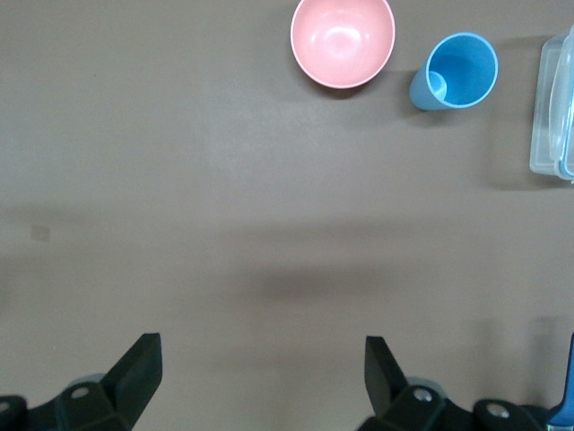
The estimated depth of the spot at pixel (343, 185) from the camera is 525 millimetres.
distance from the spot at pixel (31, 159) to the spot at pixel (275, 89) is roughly 390 millimetres
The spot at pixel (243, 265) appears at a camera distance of 546 millimetres.
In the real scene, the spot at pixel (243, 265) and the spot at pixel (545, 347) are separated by 505 millimetres, point to point.
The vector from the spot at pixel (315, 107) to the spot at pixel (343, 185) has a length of 122 millimetres.
